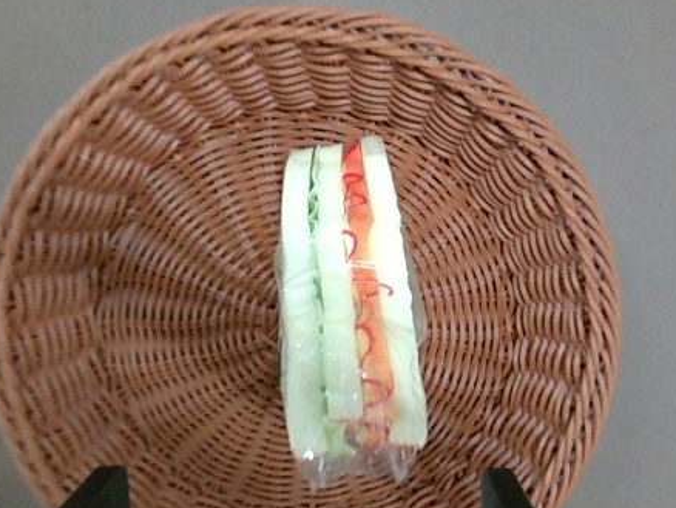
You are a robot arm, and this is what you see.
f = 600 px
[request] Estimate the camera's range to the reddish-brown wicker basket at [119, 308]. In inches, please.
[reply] 12.4
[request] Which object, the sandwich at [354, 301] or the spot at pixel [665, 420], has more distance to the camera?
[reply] spot at pixel [665, 420]
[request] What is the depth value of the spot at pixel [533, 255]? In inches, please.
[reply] 11.4
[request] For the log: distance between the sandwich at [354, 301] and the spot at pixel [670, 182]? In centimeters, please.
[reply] 20.9
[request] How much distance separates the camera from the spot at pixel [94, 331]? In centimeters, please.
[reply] 31.4
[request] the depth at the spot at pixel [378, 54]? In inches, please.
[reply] 10.5
